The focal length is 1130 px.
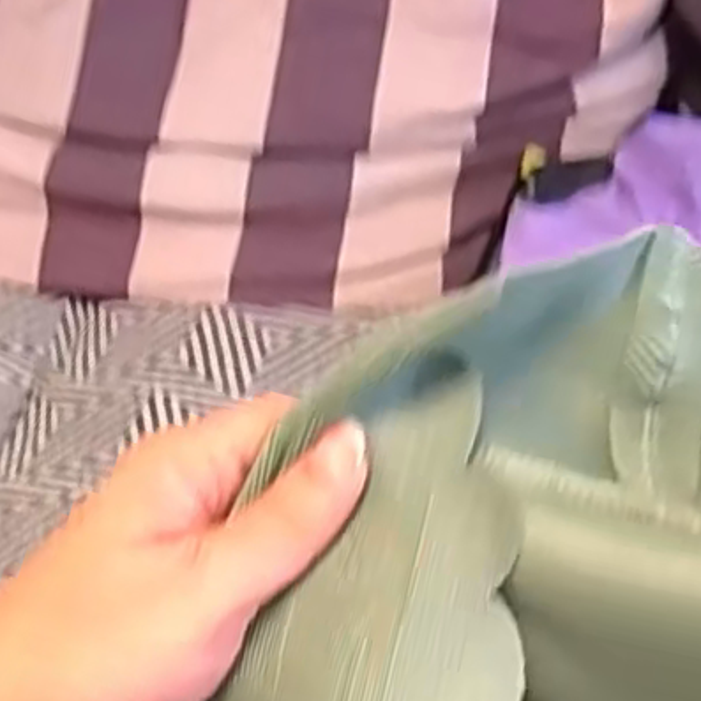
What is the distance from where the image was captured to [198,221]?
3.150ft

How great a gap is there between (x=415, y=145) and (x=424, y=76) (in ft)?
0.179

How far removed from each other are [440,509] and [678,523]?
0.223ft

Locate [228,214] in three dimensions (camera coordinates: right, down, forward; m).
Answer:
(-0.104, -0.114, 0.957)

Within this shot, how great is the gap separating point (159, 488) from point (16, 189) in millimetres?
748

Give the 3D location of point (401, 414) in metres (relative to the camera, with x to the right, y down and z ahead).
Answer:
(0.013, 0.017, 0.303)

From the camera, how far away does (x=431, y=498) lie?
292mm

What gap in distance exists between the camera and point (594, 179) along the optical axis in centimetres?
87.7

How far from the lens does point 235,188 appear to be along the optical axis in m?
0.953

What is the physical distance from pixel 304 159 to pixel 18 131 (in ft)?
0.821

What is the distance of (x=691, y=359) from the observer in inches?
12.65

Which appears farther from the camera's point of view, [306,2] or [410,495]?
[306,2]

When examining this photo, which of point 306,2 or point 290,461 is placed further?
point 306,2

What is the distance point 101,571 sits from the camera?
0.934 feet

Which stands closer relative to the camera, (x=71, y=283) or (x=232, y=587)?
(x=232, y=587)

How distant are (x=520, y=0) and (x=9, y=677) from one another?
0.776 metres

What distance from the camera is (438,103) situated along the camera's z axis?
940 millimetres

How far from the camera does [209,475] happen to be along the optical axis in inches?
11.74

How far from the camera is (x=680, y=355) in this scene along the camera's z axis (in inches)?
12.60

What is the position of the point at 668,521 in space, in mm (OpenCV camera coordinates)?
(85, 46, 308)
